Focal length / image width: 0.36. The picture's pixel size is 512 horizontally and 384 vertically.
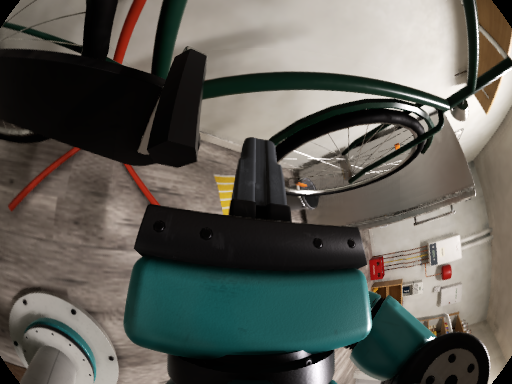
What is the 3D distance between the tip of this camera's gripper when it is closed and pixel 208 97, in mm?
208

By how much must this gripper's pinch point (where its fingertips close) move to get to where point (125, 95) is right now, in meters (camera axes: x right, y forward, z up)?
(-0.146, 0.020, 0.086)

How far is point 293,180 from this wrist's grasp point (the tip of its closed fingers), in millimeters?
1565

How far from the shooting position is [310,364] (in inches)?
1.46

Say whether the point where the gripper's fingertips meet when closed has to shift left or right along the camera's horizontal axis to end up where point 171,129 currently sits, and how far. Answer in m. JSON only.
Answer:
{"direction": "left", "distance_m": 0.040}

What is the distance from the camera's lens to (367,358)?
0.339 ft

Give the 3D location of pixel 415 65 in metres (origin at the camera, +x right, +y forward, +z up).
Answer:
(0.789, 0.499, 0.626)

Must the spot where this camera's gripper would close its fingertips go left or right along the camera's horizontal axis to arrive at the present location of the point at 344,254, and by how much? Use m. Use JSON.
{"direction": "right", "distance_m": 0.038}

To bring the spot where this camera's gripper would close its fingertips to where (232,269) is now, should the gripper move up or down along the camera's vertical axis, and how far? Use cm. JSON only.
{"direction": "down", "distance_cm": 5.0}

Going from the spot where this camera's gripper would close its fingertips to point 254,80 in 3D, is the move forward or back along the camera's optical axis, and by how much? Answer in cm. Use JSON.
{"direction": "forward", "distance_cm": 12.0}

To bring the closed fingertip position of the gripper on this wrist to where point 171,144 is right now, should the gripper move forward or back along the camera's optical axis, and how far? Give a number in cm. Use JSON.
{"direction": "back", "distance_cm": 4.9}

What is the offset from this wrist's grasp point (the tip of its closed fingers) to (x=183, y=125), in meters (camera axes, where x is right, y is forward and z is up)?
(-0.036, -0.044, 0.011)

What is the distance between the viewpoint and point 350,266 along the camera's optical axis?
65 mm

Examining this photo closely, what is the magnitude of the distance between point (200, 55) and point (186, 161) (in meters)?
0.088

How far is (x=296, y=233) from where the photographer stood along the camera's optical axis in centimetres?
6.9

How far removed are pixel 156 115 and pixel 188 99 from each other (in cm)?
2.1

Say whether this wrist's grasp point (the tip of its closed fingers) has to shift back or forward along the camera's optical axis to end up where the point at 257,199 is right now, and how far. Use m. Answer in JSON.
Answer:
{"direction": "back", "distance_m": 0.045}

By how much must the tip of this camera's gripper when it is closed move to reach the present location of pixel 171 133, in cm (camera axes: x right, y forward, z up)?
(-4.0, -5.0, 0.5)

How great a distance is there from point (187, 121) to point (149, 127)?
13.7 centimetres

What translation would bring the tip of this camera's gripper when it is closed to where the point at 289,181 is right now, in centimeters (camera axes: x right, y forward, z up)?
(29.8, 147.3, 7.0)
